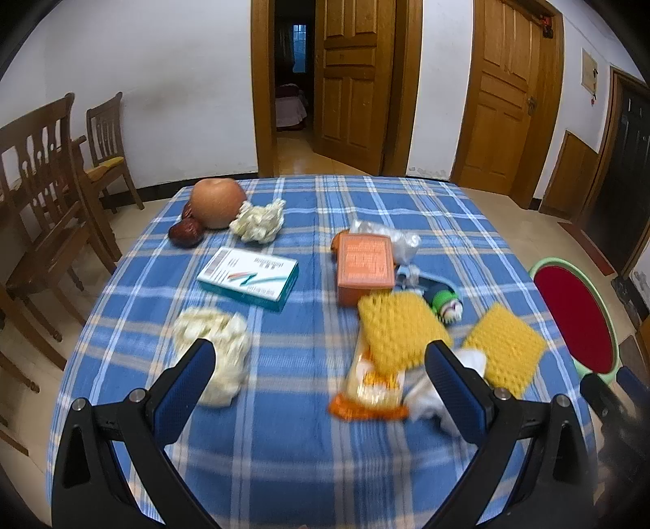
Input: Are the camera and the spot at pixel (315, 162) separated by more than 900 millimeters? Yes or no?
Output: Yes.
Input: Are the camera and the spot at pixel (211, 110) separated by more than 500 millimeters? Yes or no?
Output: Yes.
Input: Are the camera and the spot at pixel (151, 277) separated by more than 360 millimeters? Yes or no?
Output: No.
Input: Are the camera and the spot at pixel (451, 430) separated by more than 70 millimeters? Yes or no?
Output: Yes.
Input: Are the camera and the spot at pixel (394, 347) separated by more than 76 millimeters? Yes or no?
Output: Yes.
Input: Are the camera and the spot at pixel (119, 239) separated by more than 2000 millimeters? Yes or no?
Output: No.
